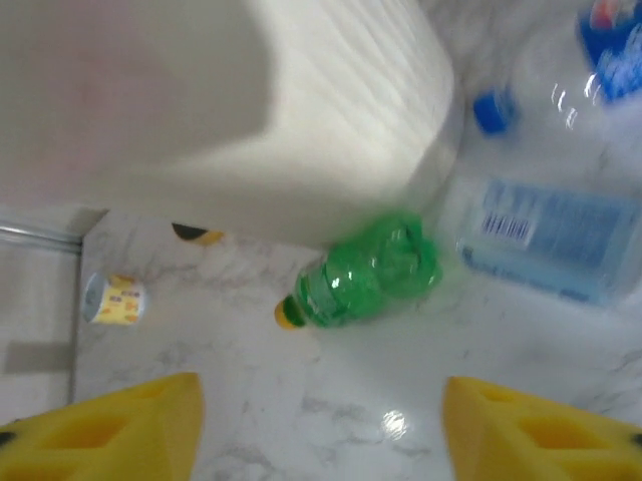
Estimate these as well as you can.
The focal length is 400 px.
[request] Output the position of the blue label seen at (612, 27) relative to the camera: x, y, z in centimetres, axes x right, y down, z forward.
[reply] [15.3, -11.4, 20.6]
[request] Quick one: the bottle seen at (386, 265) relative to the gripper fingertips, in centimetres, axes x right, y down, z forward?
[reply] [4.4, -2.2, 17.6]
